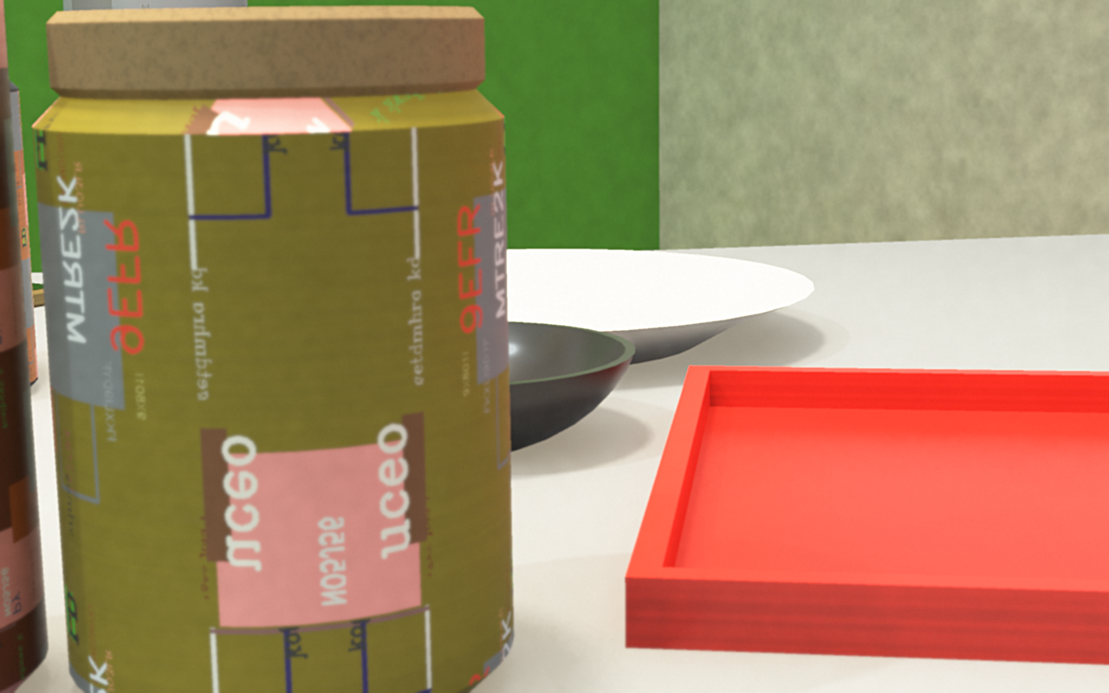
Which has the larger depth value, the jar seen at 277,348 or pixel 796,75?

pixel 796,75

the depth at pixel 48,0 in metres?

3.14

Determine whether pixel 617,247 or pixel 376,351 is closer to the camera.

pixel 376,351

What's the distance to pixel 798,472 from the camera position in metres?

0.47

